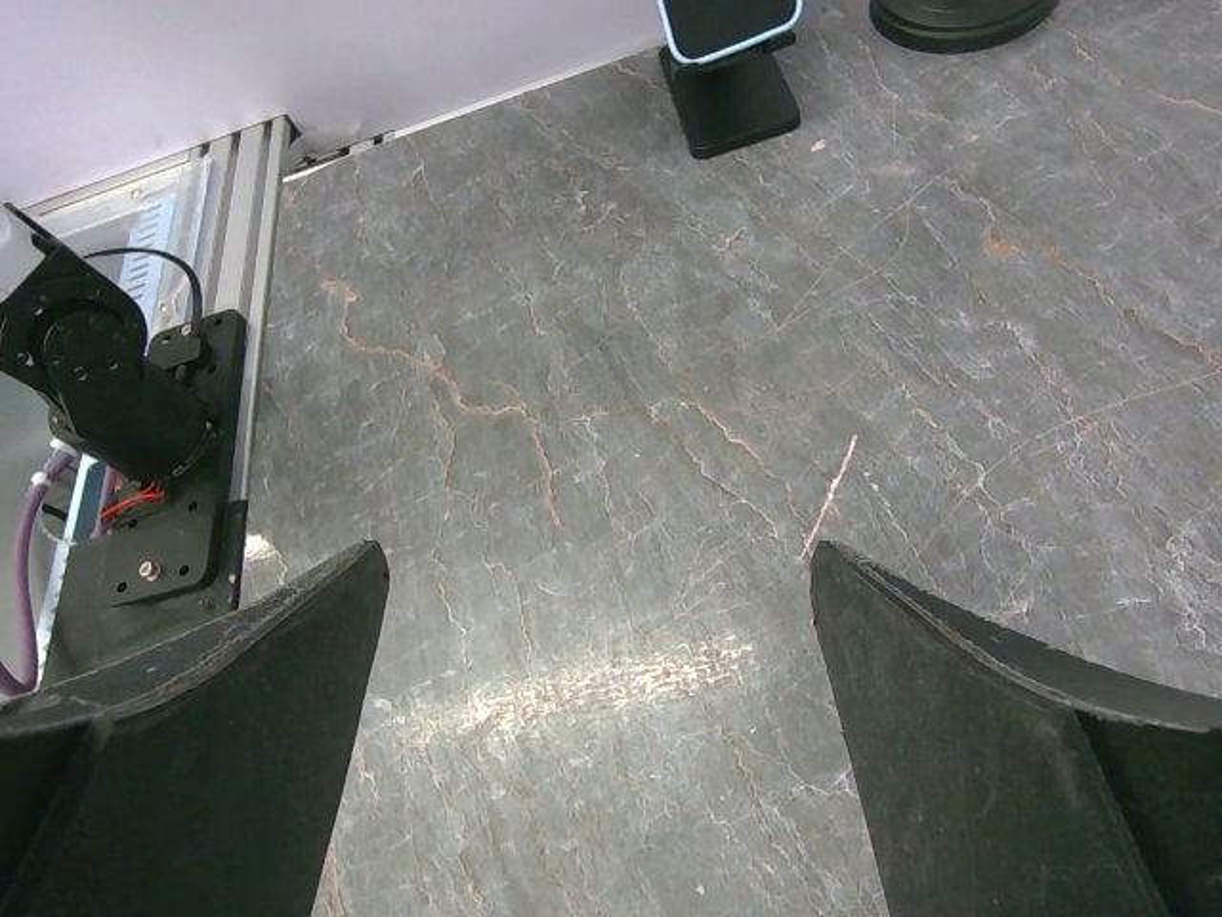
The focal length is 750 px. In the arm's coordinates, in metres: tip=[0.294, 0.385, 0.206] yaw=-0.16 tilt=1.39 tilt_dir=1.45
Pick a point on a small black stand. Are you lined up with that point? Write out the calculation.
Small black stand: pixel (736, 104)
Spot straight below the gripper: (701, 733)
Gap right in the image ≈ 0.049 m
Gap up in the image ≈ 0.370 m
Image right, in the arm's axes = (cos(yaw), sin(yaw)) = (cos(-0.16), sin(-0.16)) = (0.987, -0.159)
Image up, in the arm's axes = (-sin(yaw), cos(yaw)) = (0.159, 0.987)
Move = gap right · image right + gap up · image up = 0.049 · (0.987, -0.159) + 0.370 · (0.159, 0.987) = (0.107, 0.357) m
New position = tip + move = (0.294, 0.385) + (0.107, 0.357) = (0.401, 0.742) m
Distance to move = √(0.107² + 0.357²) = 0.373 m
Lined up (within 0.02 m)? 0.373 ≥ 0.02, so no
